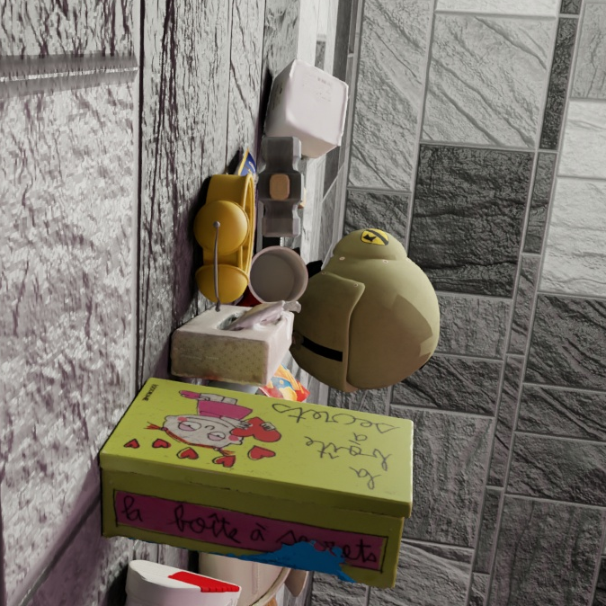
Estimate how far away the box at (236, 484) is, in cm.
62.4
